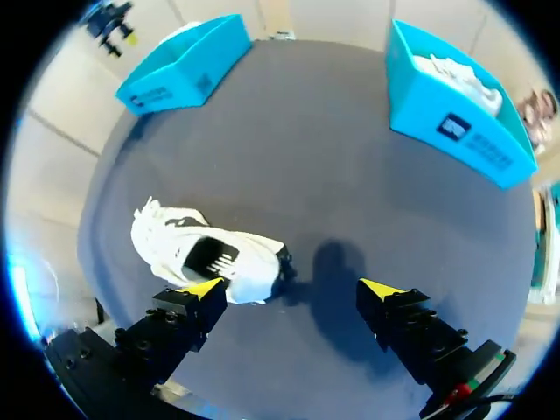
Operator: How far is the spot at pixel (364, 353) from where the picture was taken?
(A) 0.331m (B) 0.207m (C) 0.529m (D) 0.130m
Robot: (B) 0.207m
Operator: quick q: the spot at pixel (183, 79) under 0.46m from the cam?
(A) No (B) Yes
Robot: (B) Yes
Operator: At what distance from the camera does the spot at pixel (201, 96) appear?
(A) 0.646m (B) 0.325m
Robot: (B) 0.325m
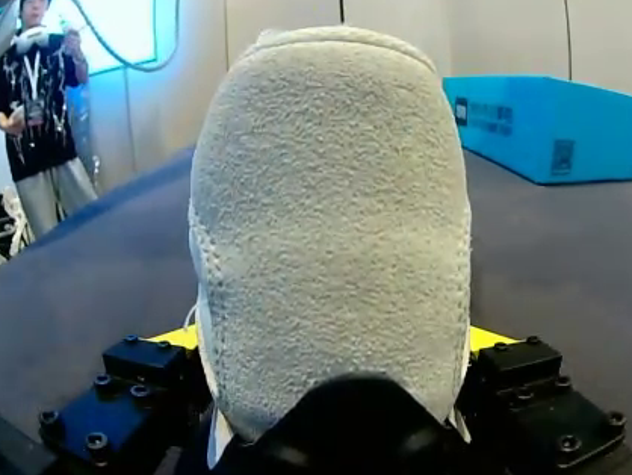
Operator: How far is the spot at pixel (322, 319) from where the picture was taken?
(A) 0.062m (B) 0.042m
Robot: (A) 0.062m
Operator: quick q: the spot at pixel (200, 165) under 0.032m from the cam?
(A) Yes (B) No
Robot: (B) No
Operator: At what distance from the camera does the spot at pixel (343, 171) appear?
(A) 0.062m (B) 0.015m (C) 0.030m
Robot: (A) 0.062m
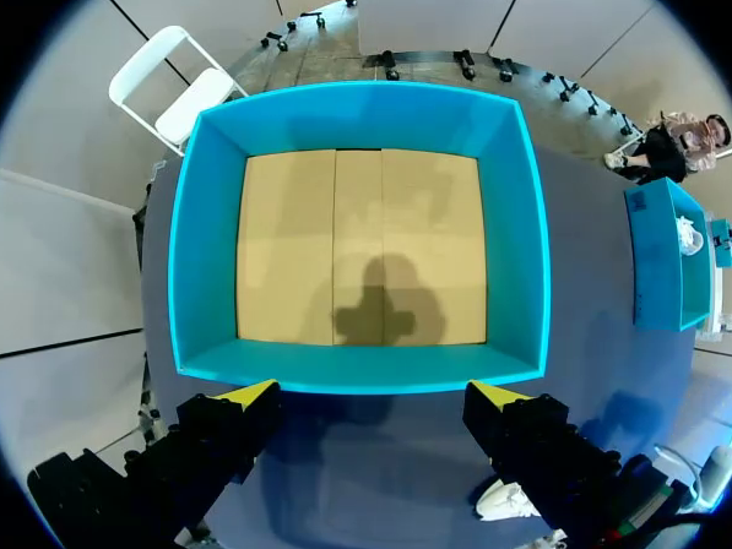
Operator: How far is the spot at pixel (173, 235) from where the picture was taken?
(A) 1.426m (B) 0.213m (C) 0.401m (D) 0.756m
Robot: (B) 0.213m
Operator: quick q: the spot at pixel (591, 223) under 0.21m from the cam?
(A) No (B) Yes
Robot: (A) No
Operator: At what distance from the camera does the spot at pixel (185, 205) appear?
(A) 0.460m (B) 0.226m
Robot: (B) 0.226m
